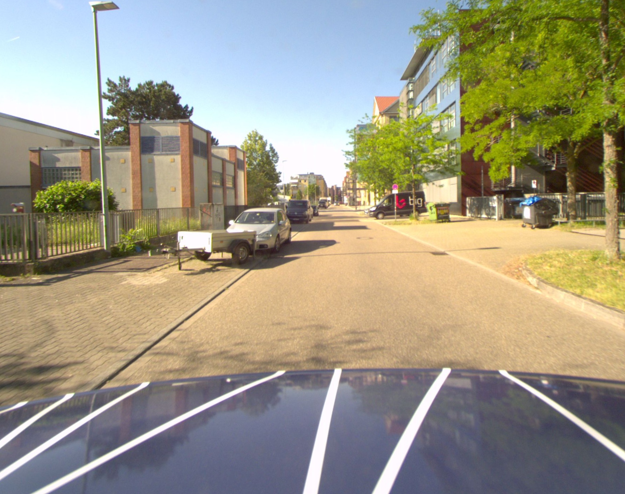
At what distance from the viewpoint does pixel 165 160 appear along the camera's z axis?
18.1 meters

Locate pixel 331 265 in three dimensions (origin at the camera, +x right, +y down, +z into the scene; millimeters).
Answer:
(550, 457, 8734)

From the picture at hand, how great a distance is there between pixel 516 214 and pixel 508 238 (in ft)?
30.8

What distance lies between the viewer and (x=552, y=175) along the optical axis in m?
24.5

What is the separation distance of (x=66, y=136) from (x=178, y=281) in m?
29.8

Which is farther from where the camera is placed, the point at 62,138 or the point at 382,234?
the point at 62,138

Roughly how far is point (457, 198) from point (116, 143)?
3110cm

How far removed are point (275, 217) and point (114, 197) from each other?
11.9m

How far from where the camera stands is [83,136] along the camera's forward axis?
3052 centimetres

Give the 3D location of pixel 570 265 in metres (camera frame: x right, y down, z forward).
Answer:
(5.83, 0.41, 6.85)

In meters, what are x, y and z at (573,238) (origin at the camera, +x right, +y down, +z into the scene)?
(10.17, -0.30, 11.70)

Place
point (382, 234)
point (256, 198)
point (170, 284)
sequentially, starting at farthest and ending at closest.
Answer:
1. point (256, 198)
2. point (382, 234)
3. point (170, 284)

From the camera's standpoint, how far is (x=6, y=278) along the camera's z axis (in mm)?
7524

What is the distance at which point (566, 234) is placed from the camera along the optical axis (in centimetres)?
1295

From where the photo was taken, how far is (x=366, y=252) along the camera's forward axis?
10754 mm

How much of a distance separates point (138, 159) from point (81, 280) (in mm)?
12657

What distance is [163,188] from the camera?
18336 mm

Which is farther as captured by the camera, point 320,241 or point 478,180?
point 478,180

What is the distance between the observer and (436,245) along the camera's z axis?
12.0 meters

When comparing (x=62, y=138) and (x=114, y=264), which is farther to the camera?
(x=62, y=138)

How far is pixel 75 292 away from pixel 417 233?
46.2 feet

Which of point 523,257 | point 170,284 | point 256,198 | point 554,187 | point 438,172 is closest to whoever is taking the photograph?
point 170,284

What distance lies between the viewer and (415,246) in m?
12.0
